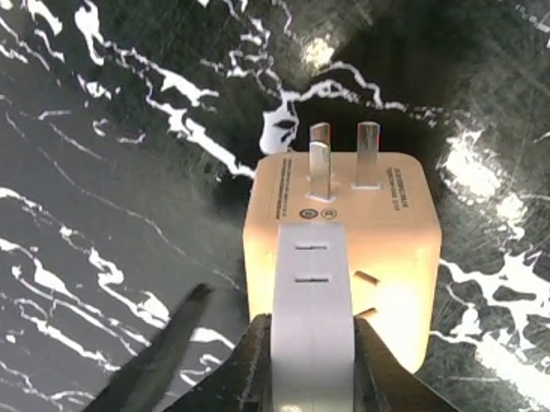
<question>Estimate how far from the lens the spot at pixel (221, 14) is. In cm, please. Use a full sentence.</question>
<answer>The z-distance from the camera to the spot at pixel (221, 14) is 20.6 cm.</answer>
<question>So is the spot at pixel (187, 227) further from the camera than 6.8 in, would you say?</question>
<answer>yes</answer>
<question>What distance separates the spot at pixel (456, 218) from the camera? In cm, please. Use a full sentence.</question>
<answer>The camera is separated from the spot at pixel (456, 218) by 22.7 cm.</answer>
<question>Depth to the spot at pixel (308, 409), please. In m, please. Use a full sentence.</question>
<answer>Relative to the camera, the spot at pixel (308, 409) sits at a depth of 0.116 m.</answer>
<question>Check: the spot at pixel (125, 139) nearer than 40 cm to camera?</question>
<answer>yes</answer>
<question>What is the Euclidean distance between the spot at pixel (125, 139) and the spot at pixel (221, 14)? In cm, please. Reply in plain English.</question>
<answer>Straight-line distance, the spot at pixel (125, 139) to the spot at pixel (221, 14): 7.3 cm.</answer>
